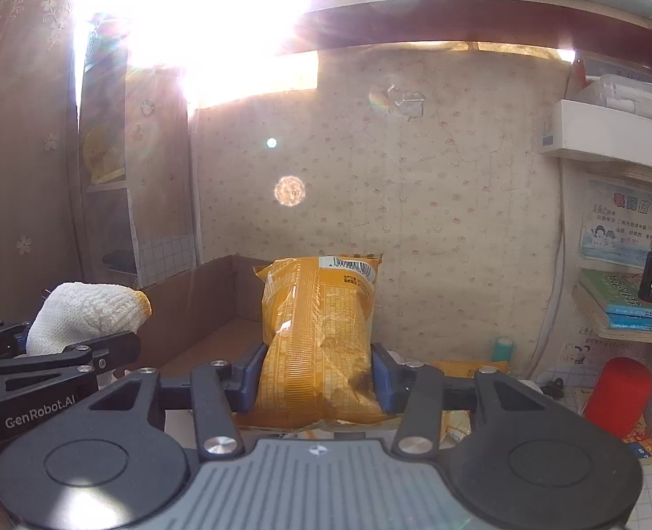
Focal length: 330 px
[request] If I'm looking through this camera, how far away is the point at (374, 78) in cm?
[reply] 36.6 cm.
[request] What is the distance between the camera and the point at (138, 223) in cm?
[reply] 46.0 cm.
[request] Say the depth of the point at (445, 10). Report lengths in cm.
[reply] 22.8 cm.
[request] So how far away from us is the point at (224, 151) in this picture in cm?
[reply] 50.1 cm.
